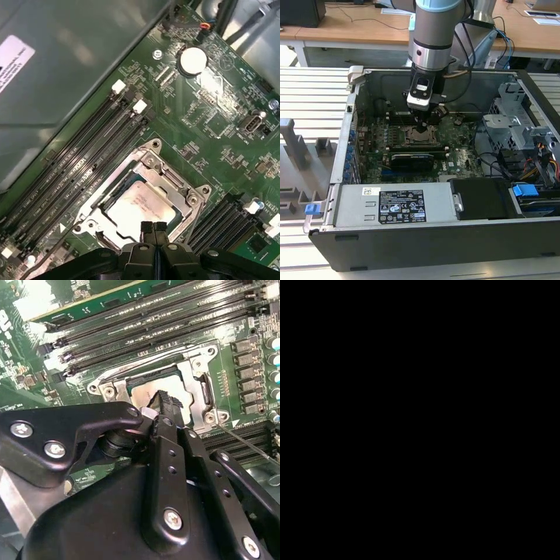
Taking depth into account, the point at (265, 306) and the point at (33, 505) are 162mm apart.
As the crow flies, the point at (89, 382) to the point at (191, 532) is 140mm.
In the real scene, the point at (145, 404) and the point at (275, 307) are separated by 106mm, point to point.
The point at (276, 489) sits 192mm from the camera.
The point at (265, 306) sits 140mm from the camera.
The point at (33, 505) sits 64mm from the camera.
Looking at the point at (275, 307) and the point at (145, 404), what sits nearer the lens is the point at (275, 307).
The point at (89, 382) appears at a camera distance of 181mm.
